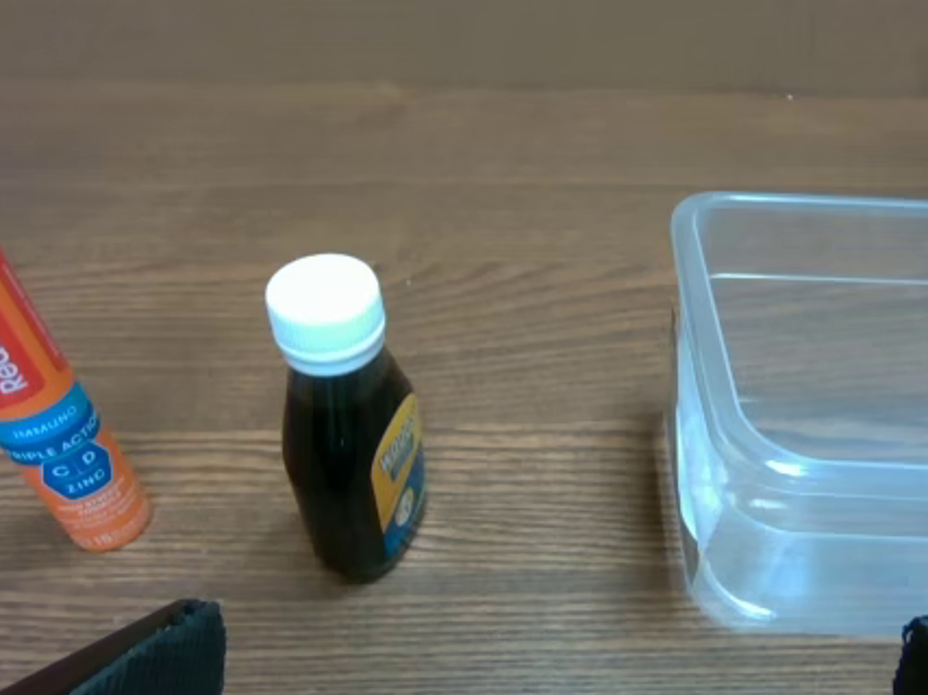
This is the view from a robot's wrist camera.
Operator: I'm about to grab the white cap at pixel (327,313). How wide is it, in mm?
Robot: 28 millimetres.
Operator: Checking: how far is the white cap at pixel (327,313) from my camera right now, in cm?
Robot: 17.9 centimetres.
